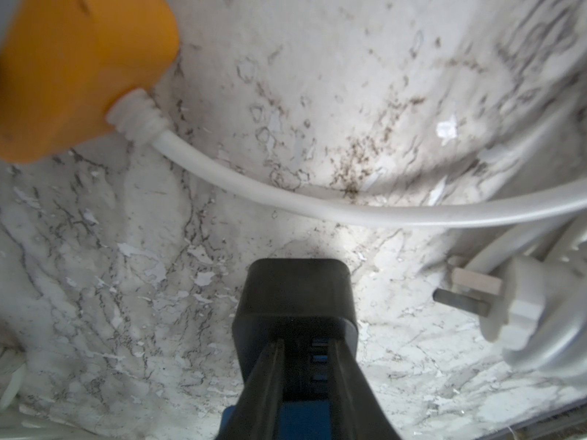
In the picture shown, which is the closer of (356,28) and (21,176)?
(356,28)

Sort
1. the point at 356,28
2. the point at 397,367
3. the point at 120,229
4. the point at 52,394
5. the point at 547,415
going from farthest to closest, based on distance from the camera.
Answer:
1. the point at 52,394
2. the point at 547,415
3. the point at 397,367
4. the point at 120,229
5. the point at 356,28

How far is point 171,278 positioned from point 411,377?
0.528ft

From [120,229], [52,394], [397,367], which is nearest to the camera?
[120,229]

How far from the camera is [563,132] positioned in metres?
0.078

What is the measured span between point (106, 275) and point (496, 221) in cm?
17.0

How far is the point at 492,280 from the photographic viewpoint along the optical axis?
91 millimetres

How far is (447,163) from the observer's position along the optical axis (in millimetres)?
86

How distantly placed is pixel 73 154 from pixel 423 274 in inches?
6.02

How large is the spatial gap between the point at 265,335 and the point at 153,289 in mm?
76

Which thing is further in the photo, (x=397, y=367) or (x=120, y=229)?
(x=397, y=367)

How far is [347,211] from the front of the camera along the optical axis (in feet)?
0.283

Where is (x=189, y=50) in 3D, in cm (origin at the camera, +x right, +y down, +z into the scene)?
(-3.1, -4.7, 7.4)

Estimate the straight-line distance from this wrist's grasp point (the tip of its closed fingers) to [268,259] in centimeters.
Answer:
4.0

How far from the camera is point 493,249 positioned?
0.092 metres

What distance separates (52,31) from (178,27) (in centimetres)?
3.3

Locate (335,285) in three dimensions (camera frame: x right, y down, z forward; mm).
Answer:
(17, 24, 98)

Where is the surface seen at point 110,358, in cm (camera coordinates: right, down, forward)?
(-12.6, 8.9, 17.4)

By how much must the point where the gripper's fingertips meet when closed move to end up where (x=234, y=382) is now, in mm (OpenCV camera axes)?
(-46, 61, 86)

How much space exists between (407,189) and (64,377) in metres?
0.270

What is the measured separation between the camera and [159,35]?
6.3cm

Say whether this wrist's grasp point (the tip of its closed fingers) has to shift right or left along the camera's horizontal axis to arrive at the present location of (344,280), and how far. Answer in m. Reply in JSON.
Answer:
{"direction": "right", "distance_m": 0.018}

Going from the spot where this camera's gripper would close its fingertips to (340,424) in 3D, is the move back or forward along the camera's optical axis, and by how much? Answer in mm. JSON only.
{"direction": "back", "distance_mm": 28}

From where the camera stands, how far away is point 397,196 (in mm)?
94

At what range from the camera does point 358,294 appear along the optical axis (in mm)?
125

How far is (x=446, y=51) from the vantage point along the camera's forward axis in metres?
0.069

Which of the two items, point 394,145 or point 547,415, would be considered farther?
point 547,415
